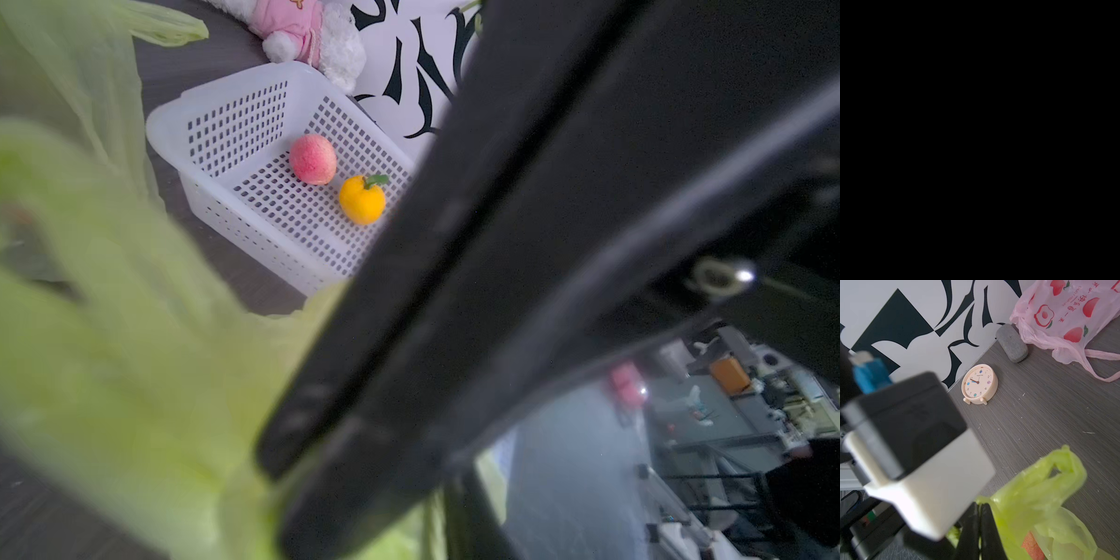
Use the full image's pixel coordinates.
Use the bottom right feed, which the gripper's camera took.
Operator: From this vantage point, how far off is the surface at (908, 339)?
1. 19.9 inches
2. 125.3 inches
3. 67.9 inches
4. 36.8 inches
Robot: 1
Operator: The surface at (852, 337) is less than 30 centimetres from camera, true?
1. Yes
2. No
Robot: 2
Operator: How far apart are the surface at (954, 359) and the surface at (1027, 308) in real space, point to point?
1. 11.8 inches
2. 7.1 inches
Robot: 1
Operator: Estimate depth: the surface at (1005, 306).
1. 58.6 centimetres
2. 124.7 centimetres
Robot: 1
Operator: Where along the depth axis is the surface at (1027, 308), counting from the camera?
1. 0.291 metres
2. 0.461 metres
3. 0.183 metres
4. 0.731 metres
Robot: 2
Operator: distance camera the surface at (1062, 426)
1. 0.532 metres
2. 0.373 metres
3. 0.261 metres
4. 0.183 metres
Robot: 2
